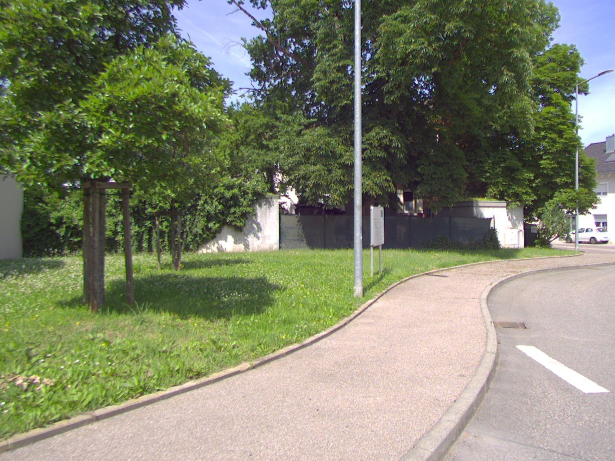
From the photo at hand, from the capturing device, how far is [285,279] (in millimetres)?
9319

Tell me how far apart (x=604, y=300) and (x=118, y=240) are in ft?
51.7

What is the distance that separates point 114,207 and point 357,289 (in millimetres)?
12976

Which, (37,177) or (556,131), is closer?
(37,177)

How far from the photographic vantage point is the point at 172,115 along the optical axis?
4.82 meters

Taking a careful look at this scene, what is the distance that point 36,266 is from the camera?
11766mm

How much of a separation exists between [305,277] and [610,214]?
133ft

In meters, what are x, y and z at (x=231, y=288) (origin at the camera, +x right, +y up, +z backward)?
(-1.28, -0.95, -7.94)

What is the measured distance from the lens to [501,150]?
24.7 metres

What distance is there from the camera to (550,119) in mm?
22507

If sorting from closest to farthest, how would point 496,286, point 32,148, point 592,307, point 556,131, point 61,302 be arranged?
point 32,148 → point 61,302 → point 592,307 → point 496,286 → point 556,131

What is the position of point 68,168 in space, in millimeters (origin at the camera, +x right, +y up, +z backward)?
(-2539, 640, -5005)

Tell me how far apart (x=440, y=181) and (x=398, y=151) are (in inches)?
111

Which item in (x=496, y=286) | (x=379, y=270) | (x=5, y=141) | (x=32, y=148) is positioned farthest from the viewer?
(x=379, y=270)

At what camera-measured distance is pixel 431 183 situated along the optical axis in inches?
745

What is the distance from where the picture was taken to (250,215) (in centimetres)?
1888

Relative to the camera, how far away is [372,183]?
17.4 metres

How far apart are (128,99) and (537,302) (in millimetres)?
7996

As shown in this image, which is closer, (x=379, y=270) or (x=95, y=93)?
(x=95, y=93)

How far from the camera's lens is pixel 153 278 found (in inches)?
351

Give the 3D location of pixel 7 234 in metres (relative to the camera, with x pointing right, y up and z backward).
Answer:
(-9.87, -0.14, -15.58)

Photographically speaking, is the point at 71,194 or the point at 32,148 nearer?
the point at 32,148

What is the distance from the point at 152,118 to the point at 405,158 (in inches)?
531
